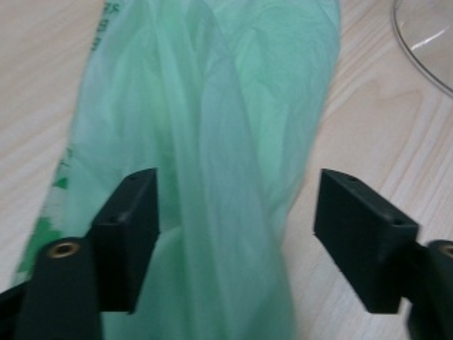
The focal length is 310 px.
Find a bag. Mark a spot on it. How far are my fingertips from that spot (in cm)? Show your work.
Where the fingertips would meet: pixel (237, 190), depth ≈ 11.4 cm
Bag: pixel (215, 142), depth ≈ 13.8 cm
Forward = object depth - fingertip depth = 13.8 - 11.4 = 2.4 cm
Right of the fingertips ≈ -0.7 cm
Down from the fingertips ≈ -2.0 cm
Distance = sqrt(forward^2 + right^2 + down^2) = sqrt(2.4^2 + (-0.7)^2 + (-2.0)^2) = 3.2 cm
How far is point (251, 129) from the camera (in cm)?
14.8
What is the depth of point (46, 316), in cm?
4.7
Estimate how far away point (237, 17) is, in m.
0.184
